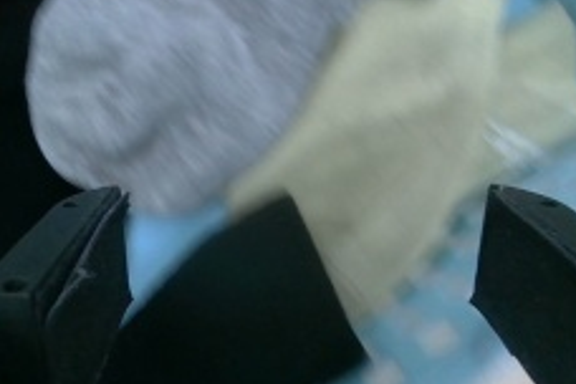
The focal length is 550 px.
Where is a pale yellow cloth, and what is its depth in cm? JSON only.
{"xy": [385, 155], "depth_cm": 18.0}
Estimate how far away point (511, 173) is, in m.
0.168
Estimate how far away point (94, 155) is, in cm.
15.9
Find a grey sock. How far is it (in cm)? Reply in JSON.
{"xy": [180, 39], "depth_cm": 16.0}
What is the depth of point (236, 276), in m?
0.167
